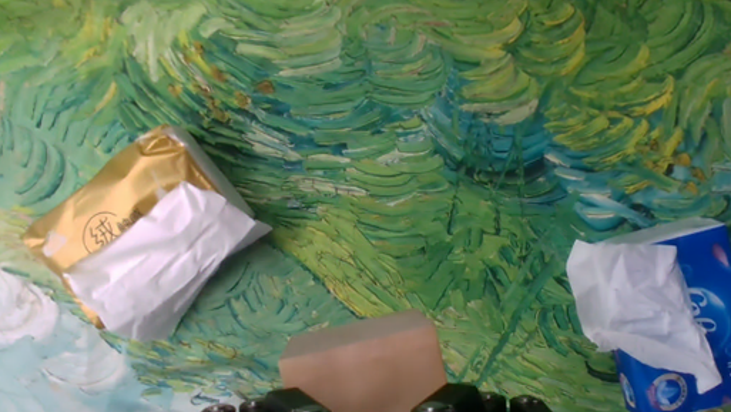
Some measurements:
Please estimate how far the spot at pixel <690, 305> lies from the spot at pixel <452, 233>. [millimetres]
Close to 180 mm.

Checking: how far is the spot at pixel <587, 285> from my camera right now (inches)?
Estimated at 18.5 in.

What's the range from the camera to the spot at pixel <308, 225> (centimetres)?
Estimated at 50.6 cm.

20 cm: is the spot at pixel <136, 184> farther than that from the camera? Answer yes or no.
yes

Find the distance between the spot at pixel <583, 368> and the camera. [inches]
It's 20.4 in away.

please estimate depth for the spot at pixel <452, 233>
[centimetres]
I'd estimate 50.8 cm.

